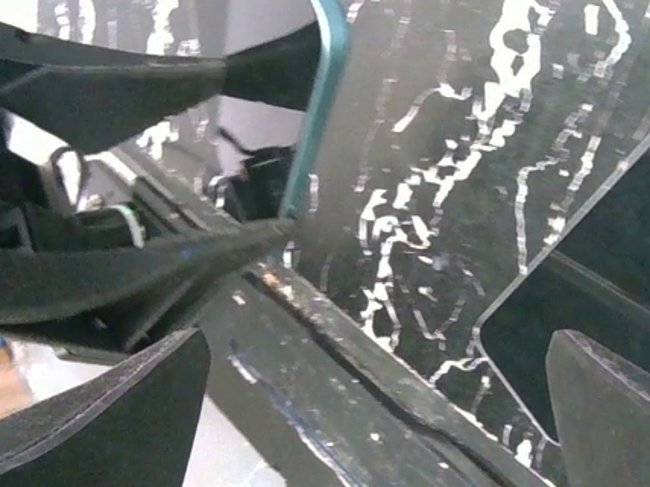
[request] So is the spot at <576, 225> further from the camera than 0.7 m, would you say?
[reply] no
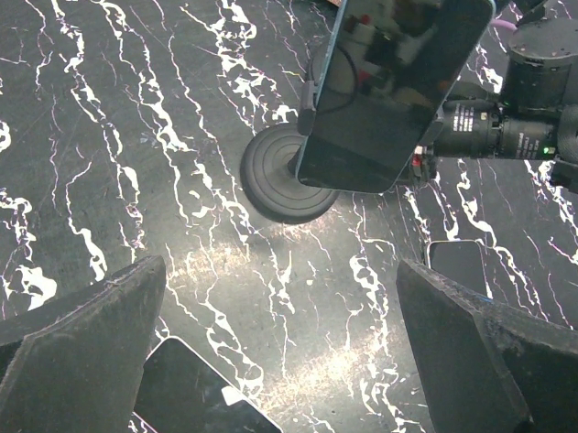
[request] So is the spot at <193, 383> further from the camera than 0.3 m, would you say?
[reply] yes
